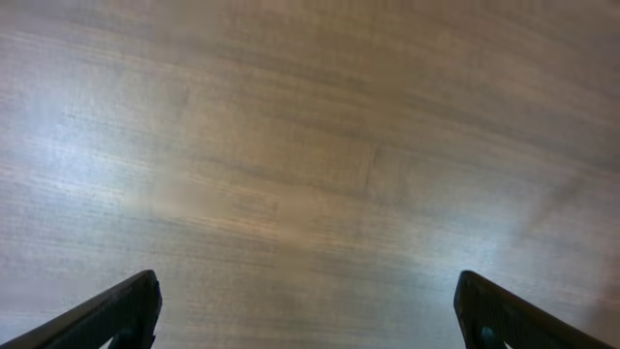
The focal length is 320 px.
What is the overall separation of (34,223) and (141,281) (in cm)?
18.8

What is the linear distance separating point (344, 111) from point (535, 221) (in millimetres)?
231

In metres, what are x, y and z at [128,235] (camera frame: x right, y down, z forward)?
(-0.131, 0.043, 0.224)

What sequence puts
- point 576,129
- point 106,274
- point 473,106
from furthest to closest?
point 576,129
point 473,106
point 106,274

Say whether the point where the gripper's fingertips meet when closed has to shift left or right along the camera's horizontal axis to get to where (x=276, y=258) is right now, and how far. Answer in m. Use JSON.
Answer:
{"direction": "left", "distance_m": 0.026}

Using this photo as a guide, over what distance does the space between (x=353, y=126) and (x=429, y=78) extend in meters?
0.101

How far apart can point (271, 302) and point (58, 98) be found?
8.57 inches

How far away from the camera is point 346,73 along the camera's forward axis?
289 mm

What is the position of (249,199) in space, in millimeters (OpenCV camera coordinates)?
(-49, 19, 250)

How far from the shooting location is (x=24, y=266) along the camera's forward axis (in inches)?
8.11

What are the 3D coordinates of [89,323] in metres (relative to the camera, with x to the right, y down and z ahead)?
(-0.047, 0.031, 0.066)

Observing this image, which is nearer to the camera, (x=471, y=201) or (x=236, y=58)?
(x=236, y=58)

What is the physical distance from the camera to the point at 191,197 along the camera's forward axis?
239 millimetres

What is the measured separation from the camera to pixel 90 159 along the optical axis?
0.737 feet

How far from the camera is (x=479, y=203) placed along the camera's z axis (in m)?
0.307

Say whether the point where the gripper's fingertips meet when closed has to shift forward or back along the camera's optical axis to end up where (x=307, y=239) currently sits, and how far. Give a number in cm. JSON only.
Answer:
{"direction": "forward", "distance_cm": 16.3}

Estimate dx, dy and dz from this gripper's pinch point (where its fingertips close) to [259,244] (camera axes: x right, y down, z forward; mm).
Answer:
(-40, 21, 152)

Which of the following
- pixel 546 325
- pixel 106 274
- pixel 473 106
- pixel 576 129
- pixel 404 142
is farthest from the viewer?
pixel 576 129

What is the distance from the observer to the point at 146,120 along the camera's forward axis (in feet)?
0.782

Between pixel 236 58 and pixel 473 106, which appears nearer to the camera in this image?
pixel 236 58

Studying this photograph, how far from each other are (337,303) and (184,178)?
0.157 m

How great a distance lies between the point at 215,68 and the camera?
258 millimetres

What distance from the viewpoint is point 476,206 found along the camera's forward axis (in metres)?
0.306

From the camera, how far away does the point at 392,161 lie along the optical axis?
288mm

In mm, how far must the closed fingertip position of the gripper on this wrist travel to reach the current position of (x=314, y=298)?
170

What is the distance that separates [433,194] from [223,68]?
21.9 cm

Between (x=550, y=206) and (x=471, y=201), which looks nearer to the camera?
(x=471, y=201)
